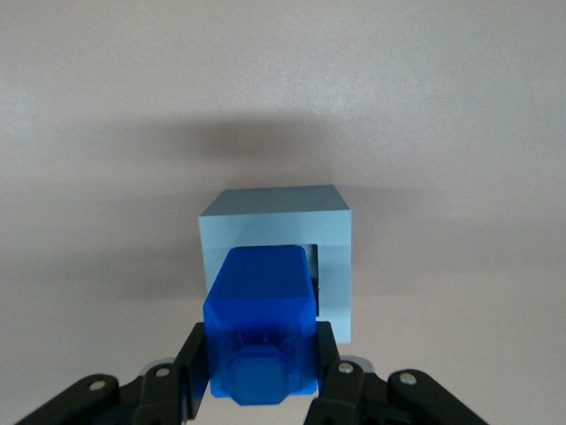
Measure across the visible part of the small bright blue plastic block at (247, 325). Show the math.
Real size ≈ 4.6 cm
Endpoints: (205, 327), (315, 324)
Apparent size = √((315 − 205)² + (327 − 324)²) = 110 px
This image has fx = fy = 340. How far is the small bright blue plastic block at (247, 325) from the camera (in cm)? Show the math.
Depth = focal length × real size ÷ apparent size = 340 × 4.6 ÷ 110 = 14.2 cm
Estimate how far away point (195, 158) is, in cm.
27.2
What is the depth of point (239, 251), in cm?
20.1
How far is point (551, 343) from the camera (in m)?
0.313
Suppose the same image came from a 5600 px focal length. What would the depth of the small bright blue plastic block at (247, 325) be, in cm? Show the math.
Depth = focal length × real size ÷ apparent size = 5600 × 4.6 ÷ 110 = 234.2 cm
